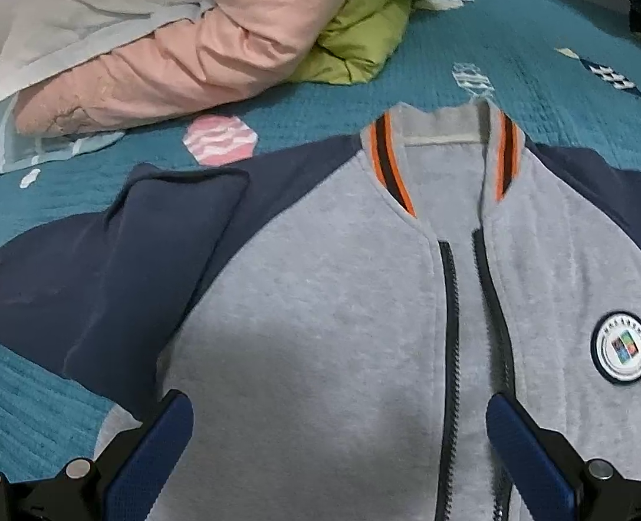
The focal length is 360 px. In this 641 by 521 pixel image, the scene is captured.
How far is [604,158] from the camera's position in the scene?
25.3cm

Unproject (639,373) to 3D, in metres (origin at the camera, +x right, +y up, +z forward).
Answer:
(0.194, -0.064, 0.148)

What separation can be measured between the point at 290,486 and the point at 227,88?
32.4 centimetres

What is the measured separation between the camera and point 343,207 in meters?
0.25

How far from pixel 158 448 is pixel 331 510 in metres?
0.11

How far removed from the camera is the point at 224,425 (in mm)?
178

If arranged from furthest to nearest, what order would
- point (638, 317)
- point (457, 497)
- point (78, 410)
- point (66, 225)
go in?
1. point (66, 225)
2. point (78, 410)
3. point (638, 317)
4. point (457, 497)

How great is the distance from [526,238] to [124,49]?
16.23 inches

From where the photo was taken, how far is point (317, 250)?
23.2 centimetres

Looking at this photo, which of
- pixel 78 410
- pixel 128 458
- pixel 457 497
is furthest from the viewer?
pixel 78 410

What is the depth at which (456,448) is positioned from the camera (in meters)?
0.15

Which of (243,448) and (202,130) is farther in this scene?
(202,130)

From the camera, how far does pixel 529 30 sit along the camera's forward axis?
41.3cm

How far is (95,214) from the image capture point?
0.30m

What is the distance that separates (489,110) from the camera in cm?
26.9

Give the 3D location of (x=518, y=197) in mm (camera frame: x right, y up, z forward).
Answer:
(143, 49, 235)

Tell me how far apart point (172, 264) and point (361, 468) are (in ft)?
0.56

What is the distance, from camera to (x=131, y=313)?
0.659ft

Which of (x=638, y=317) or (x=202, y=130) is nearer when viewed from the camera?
(x=638, y=317)

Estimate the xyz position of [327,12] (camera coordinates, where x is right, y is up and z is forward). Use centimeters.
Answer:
(0.4, 23.3, 28.2)

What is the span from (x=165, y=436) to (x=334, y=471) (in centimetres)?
10.2

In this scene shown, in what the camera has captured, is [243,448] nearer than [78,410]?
Yes

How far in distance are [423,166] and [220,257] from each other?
0.16m
